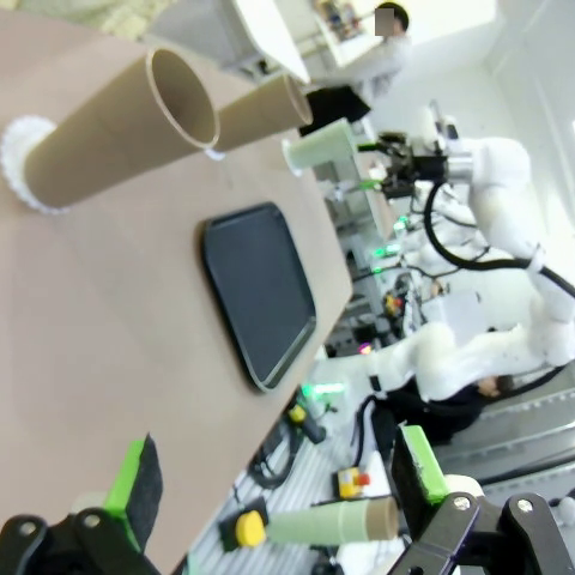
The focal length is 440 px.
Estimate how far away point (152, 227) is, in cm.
49.4
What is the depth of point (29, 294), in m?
0.33
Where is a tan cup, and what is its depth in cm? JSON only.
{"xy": [152, 116], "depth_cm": 27.1}
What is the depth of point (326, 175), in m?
3.61
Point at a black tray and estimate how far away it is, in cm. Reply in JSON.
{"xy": [256, 276], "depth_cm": 69.4}
